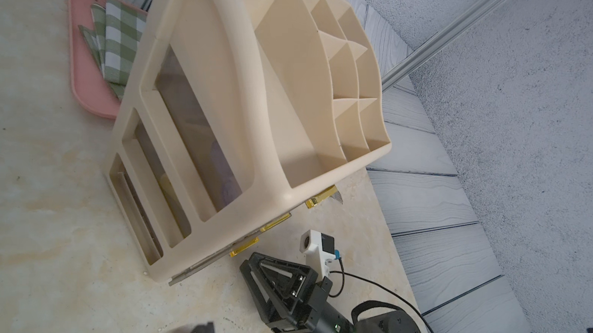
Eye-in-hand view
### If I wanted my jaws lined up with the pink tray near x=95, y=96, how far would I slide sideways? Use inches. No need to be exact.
10 in to the left, approximately.

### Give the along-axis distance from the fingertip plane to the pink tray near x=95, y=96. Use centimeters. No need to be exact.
The pink tray near x=95, y=96: 29 cm.

